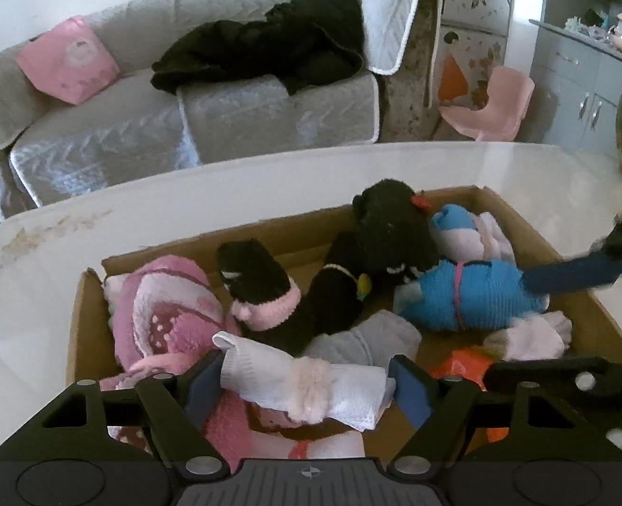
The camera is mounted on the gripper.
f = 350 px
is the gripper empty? no, it's holding a white rolled-up cloth item.
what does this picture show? a black gripper is holding a rolled-up white cloth item, maybe a sock, over a cardboard box of colourful rolled socks or similar soft items on a white table.
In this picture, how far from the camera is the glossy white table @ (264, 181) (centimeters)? 37.7 cm
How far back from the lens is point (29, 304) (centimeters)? 25.1 cm
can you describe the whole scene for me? a black gripper with blue pads holds a white rolled cloth above an open cardboard box full of soft bundles in pink, black, blue and grey. the box sits on a shiny white table. behind it there's a grey sofa with a pink cushion and a dark garment on it, plus a small pink chair near some cabinets.
